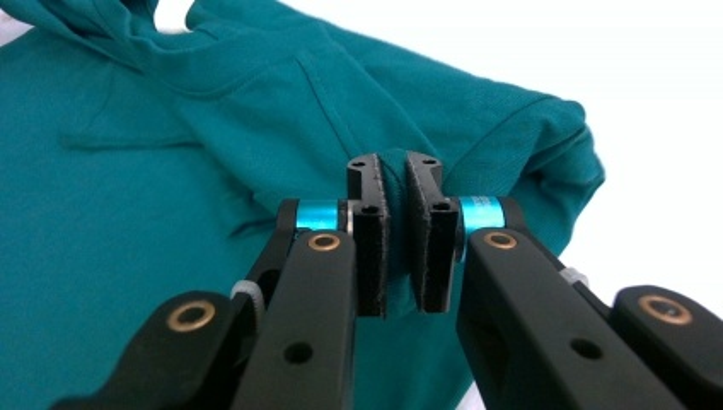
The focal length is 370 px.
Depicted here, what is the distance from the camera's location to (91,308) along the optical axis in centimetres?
16.5

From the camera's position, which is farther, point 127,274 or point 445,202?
point 127,274

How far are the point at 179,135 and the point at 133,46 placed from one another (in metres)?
0.059

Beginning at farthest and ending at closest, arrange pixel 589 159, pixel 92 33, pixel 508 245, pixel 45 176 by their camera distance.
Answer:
1. pixel 92 33
2. pixel 45 176
3. pixel 589 159
4. pixel 508 245

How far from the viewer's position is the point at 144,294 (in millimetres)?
168

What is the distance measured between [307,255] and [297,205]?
0.027m

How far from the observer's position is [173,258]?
0.174m

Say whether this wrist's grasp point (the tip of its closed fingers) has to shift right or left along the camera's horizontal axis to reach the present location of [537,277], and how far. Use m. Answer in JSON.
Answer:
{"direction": "right", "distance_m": 0.021}

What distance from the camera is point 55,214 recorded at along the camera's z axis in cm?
18.8

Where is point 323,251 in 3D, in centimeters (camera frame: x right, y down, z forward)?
(-0.7, 0.9, 7.1)

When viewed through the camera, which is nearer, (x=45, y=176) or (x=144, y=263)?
(x=144, y=263)

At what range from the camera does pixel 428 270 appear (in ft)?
0.294

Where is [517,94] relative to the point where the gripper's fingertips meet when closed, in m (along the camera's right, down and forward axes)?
(0.052, -0.049, 0.032)

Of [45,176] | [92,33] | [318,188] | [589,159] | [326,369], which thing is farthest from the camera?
[92,33]

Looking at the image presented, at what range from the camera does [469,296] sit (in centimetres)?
7.9

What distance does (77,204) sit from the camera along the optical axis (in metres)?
0.189

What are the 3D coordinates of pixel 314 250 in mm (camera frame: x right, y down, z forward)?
(-9, 9, 72)

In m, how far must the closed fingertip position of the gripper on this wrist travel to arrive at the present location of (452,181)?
0.043

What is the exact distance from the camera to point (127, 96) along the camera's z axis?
21.6 centimetres

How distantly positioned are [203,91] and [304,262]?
0.505 ft

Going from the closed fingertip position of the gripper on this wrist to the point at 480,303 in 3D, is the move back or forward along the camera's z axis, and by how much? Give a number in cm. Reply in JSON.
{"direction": "back", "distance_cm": 3.8}

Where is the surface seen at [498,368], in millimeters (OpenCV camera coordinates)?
(26, 31, 69)

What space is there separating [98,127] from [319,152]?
0.467 feet

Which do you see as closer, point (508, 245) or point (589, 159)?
point (508, 245)

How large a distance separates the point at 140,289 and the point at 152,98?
110mm

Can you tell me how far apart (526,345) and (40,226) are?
229mm

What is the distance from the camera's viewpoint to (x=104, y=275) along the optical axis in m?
0.170
